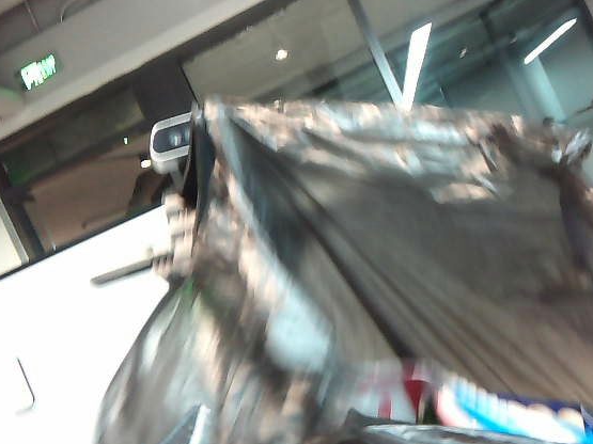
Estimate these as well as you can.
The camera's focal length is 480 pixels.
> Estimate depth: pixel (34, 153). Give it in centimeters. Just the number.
308.8
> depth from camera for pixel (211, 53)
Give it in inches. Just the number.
118.4
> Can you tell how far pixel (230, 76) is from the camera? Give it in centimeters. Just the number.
303.8
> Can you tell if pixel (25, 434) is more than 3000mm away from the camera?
no
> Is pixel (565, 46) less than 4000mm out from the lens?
yes
